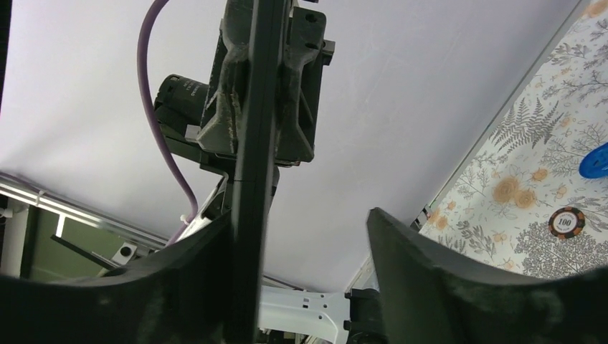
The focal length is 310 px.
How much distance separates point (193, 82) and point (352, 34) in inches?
16.50

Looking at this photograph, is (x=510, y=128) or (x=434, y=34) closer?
(x=510, y=128)

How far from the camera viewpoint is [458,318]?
2.37 inches

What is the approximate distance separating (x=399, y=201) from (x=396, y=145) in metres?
0.14

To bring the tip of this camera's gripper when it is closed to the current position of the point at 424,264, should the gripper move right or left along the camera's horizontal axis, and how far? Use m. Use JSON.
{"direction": "right", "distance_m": 0.031}

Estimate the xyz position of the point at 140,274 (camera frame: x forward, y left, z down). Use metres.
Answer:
(0.069, 0.038, 0.022)

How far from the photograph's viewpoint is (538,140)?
1.504 ft

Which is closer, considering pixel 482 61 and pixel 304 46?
pixel 304 46

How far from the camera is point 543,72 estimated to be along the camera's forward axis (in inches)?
19.89

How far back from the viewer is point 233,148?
0.563ft

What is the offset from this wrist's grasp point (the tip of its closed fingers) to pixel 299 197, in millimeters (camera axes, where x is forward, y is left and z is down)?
(593, 17, 34)

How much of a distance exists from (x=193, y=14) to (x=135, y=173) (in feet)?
1.24

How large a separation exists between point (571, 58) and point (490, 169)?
19.9 centimetres

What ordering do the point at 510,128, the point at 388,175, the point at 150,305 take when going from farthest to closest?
the point at 388,175, the point at 510,128, the point at 150,305

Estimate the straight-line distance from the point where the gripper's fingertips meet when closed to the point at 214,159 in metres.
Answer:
0.17

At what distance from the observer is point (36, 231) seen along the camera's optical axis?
256.2 centimetres

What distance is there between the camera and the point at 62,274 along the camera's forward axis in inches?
108.45

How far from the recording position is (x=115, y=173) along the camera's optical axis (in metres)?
0.72

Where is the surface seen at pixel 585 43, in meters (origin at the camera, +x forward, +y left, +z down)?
(0.452, -0.410, -0.195)

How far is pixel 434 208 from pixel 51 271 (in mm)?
3392

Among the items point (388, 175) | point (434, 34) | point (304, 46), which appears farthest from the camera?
point (388, 175)

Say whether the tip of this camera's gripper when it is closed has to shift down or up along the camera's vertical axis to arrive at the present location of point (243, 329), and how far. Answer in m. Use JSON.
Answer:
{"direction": "down", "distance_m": 0.029}

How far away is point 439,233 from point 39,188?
0.92 m

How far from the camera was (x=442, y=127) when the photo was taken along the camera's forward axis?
66.6cm

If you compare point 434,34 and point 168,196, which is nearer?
point 434,34

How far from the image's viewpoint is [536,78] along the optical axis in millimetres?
513

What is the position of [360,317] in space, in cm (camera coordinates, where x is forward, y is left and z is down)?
(44.7, -7.7, 20.6)
